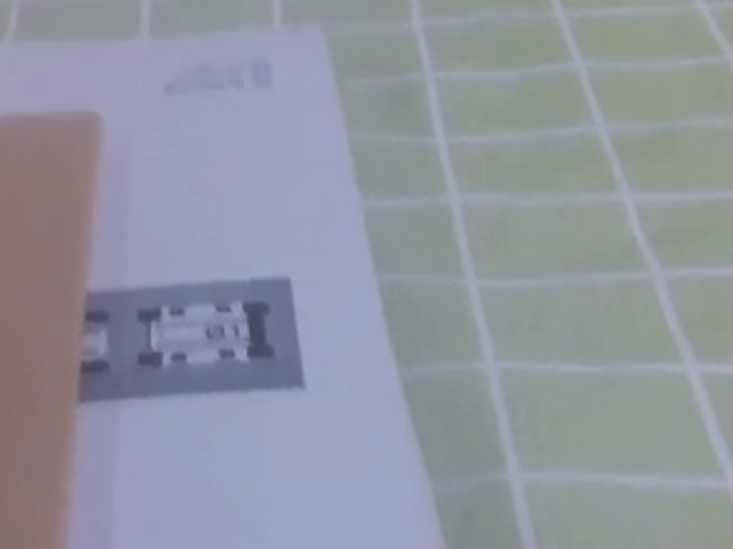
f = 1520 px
What's the z-distance of the surface at (x=44, y=149) from the camera? ~41.8 cm.
Find the depth of the surface at (x=424, y=535). ~30.1 cm.
How far does the surface at (x=666, y=220) lie from the point of view of this shot? ~43.1 cm.
What's the camera's distance to the surface at (x=623, y=472)? ~34.5 cm.
Find the distance between the surface at (x=265, y=6) and the camera. ~55.5 cm.
So how far away from us is the surface at (x=46, y=220) in this picture? ~38.7 cm.
Work out how far the surface at (x=3, y=202) is from the camera's viewpoint. ~39.5 cm.
